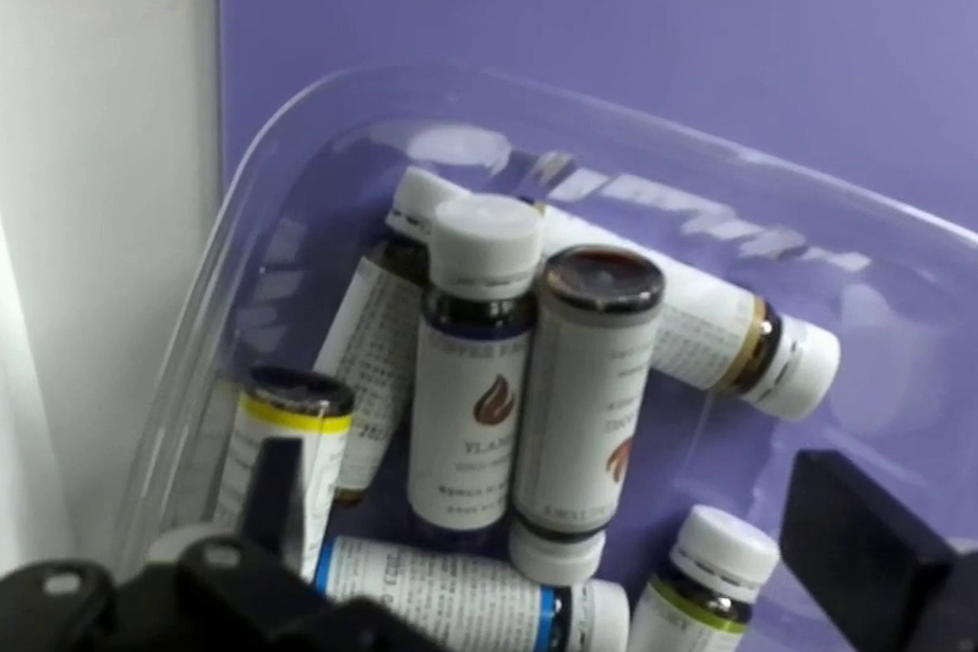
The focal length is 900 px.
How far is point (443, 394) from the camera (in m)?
0.187
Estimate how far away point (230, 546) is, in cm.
11.7
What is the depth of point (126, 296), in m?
0.226
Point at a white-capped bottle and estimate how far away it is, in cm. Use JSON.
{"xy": [602, 285], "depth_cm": 17.3}
